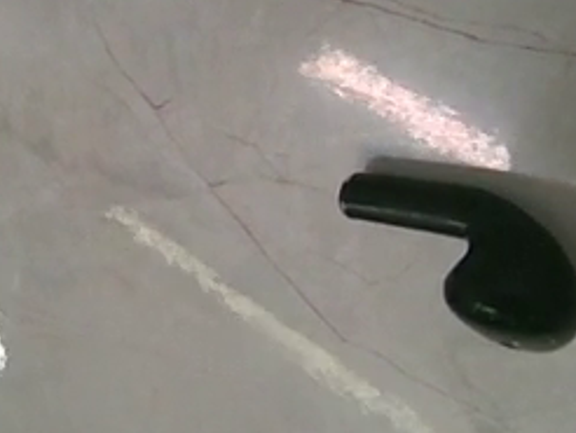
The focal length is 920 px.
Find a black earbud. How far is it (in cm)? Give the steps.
Pixel: (518, 289)
Opposite edges: (395, 176), (573, 336)
Span in the image = √((573 - 395)² + (336 - 176)²) = 239 px
True span ≈ 2.8 cm
Distance = focal length × true span / span in the image = 920 × 2.8 / 239 = 10.8 cm
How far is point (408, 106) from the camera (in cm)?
11.3
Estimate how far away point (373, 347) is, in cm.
13.2
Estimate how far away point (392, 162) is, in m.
0.118
